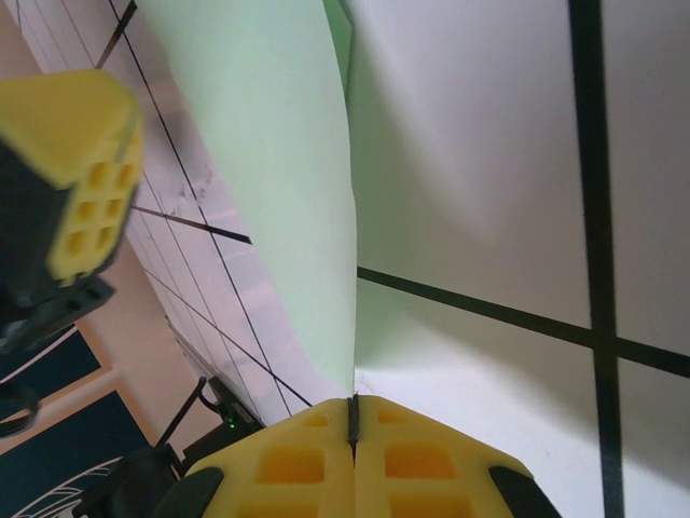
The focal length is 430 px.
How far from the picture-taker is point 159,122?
0.21 m

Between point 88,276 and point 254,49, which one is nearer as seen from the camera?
point 254,49

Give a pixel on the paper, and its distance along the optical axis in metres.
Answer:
(270, 162), 0.132 metres

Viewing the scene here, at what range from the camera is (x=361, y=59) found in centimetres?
8.4

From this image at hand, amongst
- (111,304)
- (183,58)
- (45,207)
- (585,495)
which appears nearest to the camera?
(585,495)

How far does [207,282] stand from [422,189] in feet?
0.78

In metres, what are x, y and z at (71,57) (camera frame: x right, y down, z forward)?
(-0.202, -0.152, 0.312)

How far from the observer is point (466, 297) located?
92 millimetres

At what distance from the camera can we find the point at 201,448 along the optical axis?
0.40 metres

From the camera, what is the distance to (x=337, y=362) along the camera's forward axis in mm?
161

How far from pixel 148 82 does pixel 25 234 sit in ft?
0.37

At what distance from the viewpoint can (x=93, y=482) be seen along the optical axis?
2.157 feet

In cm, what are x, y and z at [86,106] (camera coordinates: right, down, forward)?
(-7.6, -4.6, 12.4)

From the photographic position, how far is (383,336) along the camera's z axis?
0.13 metres

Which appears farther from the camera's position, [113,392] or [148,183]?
[113,392]

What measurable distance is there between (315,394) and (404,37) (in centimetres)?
17.7

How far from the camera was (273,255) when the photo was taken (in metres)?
0.17

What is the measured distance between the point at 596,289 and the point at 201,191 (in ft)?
0.61
